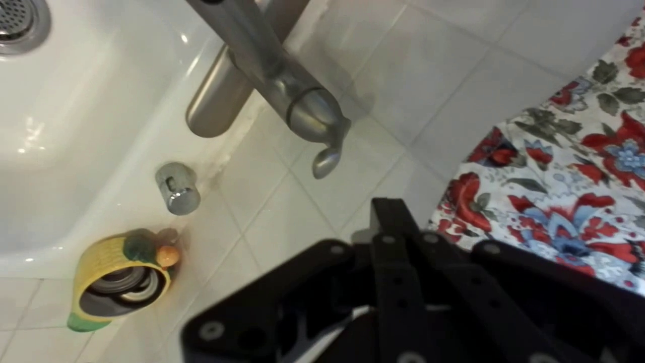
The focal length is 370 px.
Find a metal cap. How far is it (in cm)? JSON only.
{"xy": [181, 193], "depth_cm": 46.0}
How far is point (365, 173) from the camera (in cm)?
37.4
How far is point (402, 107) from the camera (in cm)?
35.9
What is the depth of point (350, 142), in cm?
39.5
